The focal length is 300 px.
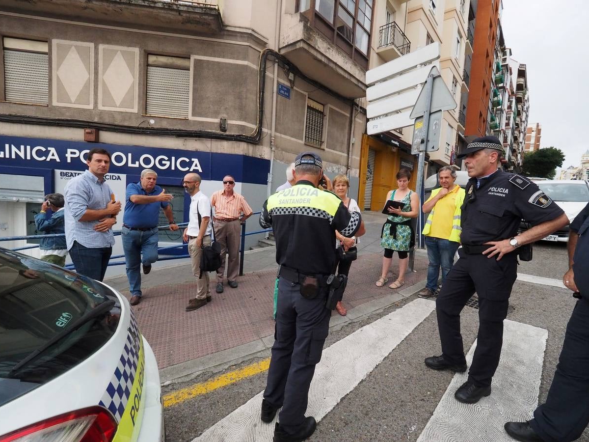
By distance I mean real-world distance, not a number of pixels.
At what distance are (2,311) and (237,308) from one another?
285 centimetres

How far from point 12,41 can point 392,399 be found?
11.2 metres

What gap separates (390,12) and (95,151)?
14.4m

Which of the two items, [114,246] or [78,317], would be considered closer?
[78,317]

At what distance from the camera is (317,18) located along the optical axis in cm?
900

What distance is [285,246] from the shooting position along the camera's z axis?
2070 mm

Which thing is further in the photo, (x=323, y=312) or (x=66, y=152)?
(x=66, y=152)

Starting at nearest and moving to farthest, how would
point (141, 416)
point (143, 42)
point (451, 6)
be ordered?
point (141, 416) < point (143, 42) < point (451, 6)

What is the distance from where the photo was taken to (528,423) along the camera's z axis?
191 centimetres

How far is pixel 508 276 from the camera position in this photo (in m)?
2.23

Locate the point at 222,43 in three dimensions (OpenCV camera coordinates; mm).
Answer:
(-1873, -4596, 7899)

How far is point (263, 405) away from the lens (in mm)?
2087

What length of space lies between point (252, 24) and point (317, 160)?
24.9 ft

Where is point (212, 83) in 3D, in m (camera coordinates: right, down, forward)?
(-2.14, -3.61, 8.01)

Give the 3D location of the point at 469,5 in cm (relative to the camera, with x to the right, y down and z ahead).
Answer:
(1233, -1510, 2095)

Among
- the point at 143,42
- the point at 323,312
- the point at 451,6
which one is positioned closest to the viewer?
the point at 323,312

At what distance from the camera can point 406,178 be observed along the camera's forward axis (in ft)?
15.1

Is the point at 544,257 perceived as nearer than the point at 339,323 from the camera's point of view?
No

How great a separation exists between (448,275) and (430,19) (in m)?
17.3

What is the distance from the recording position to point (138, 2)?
7.02 meters

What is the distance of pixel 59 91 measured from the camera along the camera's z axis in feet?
25.7

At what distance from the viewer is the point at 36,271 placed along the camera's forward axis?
1.71m

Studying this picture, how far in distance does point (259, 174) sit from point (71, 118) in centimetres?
495
